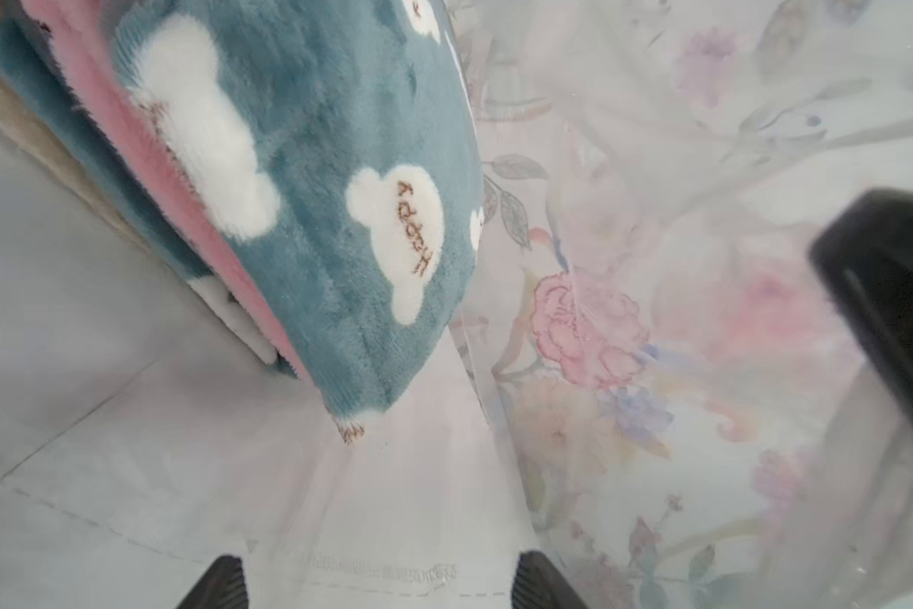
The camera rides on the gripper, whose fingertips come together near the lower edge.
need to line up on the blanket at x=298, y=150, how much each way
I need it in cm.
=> 3.0 to the left and 5.9 up
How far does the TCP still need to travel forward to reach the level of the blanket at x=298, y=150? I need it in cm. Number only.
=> 11.0
